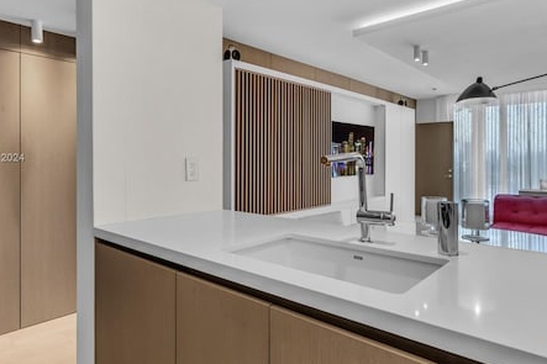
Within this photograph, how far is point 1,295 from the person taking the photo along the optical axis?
9.03 feet

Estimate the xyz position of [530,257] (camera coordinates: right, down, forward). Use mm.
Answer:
(755, 219, 1180)

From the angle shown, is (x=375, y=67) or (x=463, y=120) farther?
(x=463, y=120)

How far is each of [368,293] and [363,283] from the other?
516mm

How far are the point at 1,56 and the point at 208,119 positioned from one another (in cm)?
166

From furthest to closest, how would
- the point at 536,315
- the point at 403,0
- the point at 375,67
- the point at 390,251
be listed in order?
the point at 375,67 → the point at 403,0 → the point at 390,251 → the point at 536,315

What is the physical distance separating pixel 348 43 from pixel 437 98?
426cm

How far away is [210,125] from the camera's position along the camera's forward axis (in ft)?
7.51

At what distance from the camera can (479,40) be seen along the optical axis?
11.4ft

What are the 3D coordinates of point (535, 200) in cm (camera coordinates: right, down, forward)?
(322, 22, 490)

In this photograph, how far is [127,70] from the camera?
186 centimetres

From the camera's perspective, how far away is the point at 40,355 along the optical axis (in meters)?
2.50

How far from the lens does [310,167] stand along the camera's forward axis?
433 cm

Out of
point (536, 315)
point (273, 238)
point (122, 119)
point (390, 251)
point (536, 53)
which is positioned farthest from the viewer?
point (536, 53)

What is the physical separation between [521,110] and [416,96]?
66.6 inches

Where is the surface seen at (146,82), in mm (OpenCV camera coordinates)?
(-654, -515, 1941)

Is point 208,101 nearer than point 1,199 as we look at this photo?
Yes

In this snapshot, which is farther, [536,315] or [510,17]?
[510,17]

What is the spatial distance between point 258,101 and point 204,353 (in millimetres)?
2660

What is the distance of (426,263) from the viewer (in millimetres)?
1193

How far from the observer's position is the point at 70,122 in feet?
9.94

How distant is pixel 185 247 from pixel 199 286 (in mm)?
180

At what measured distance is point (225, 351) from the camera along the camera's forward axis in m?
1.12
